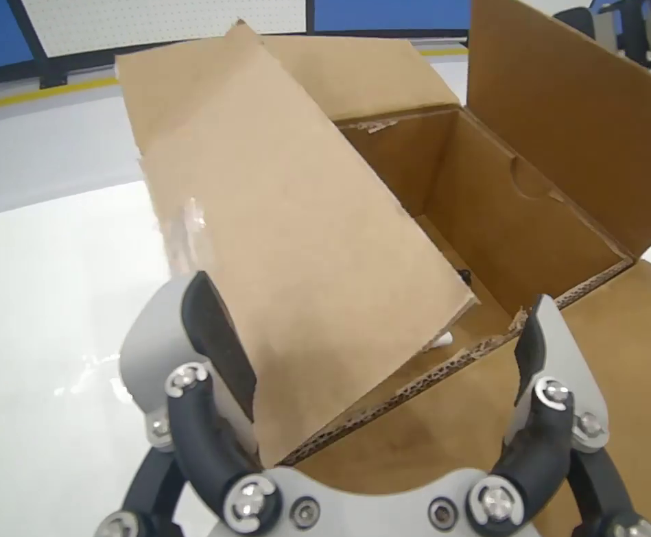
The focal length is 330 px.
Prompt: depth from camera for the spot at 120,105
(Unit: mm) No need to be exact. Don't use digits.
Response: one thousand eight hundred eighteen millimetres

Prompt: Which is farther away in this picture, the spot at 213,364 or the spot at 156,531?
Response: the spot at 213,364

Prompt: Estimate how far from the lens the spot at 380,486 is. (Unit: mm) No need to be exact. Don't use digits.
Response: one hundred twenty-seven millimetres

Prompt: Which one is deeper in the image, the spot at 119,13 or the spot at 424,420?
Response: the spot at 119,13

